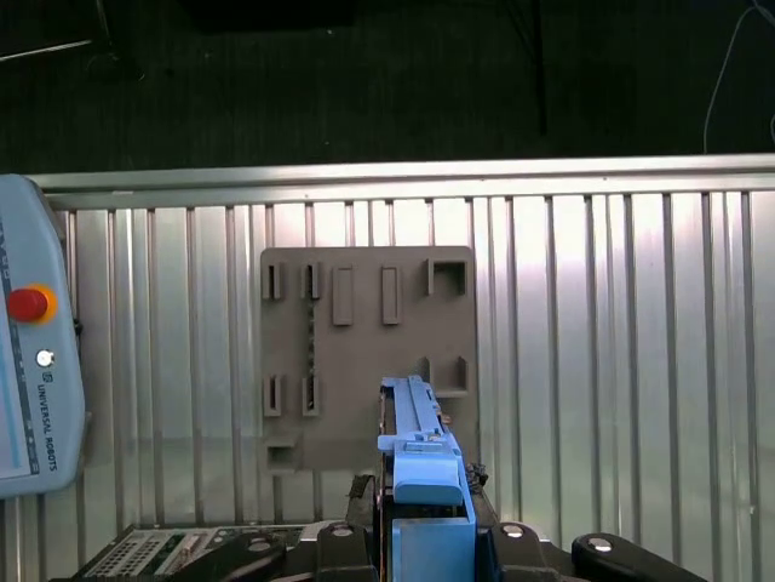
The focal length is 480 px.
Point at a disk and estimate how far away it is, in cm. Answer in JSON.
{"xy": [418, 455], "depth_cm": 13.6}
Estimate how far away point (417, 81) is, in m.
1.294
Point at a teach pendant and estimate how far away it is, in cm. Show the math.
Pixel: (30, 365)
Edges: (42, 194), (42, 492)
Span in pixels = 492 - 194 = 298 px
Physical span ~ 27.7 cm
Depth = focal length * physical span / span in pixels = 480 * 27.7 / 298 = 44.6 cm
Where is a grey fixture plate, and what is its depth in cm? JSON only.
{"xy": [365, 352], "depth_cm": 46.3}
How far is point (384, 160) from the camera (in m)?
1.296
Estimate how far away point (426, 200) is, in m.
0.477
